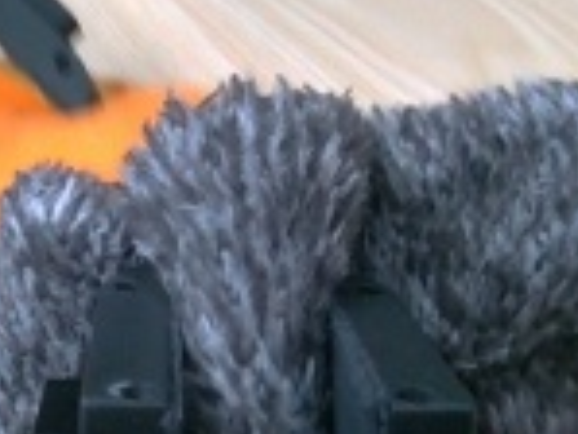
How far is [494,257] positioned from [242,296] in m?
0.03

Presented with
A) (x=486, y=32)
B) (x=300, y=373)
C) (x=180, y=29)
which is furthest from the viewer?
(x=180, y=29)

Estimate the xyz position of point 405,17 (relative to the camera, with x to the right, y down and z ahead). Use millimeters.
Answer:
(37, -66, 295)

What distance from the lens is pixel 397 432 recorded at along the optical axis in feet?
0.23

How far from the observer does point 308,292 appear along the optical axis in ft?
0.28

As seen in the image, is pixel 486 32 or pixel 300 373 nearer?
pixel 300 373

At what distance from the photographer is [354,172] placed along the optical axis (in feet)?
0.29

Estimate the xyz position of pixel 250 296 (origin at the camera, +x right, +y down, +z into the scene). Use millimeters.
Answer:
(-4, 8, 82)

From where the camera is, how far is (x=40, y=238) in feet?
0.29

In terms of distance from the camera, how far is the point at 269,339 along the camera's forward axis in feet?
0.27

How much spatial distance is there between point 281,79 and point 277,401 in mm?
219

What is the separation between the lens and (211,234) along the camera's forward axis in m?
0.08

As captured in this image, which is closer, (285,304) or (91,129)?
(285,304)

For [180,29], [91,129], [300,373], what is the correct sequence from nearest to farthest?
[300,373] → [91,129] → [180,29]

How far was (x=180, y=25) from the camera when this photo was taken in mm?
325

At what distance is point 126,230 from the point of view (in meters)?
0.09

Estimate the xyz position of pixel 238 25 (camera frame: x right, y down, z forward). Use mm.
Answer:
(-20, -70, 316)

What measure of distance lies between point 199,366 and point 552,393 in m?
0.04

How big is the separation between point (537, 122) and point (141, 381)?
4.9 cm

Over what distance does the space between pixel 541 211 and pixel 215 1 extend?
256 millimetres

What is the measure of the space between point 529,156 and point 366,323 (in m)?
0.03

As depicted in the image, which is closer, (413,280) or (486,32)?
(413,280)

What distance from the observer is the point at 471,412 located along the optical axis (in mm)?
72
